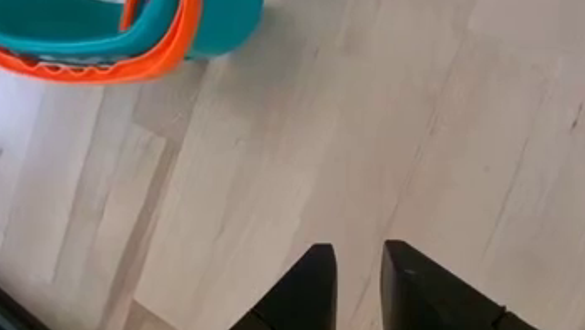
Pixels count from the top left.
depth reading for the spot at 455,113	257 mm
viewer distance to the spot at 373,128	277 mm
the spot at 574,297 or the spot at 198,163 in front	the spot at 574,297
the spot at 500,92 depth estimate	248 mm
